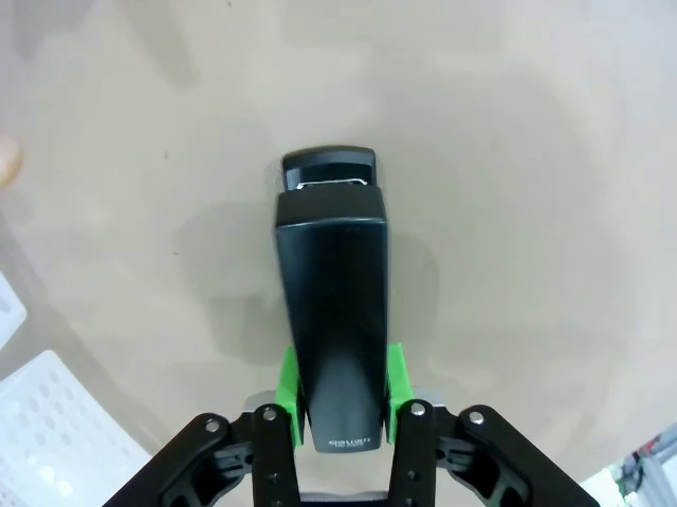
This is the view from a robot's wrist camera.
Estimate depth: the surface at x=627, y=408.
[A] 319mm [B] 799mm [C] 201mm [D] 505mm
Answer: [C]
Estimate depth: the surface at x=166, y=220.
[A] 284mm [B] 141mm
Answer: [B]
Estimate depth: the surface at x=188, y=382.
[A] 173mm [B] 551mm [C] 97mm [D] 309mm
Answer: [A]
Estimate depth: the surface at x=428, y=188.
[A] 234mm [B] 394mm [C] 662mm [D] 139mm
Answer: [D]
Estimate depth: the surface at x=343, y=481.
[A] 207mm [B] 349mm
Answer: [A]
